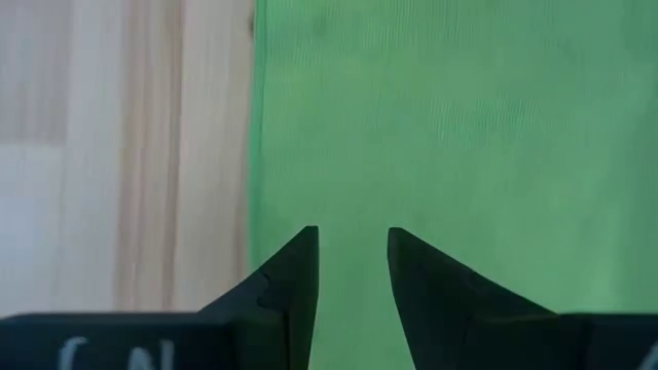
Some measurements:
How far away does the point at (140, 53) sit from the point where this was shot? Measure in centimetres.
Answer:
14.4
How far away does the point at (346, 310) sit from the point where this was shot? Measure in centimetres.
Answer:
14.3
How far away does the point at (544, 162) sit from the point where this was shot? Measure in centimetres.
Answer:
15.3
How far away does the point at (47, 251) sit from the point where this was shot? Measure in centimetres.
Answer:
13.8
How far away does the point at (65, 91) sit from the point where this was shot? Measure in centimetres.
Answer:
14.1
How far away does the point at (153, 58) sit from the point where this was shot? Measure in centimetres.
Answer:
14.4
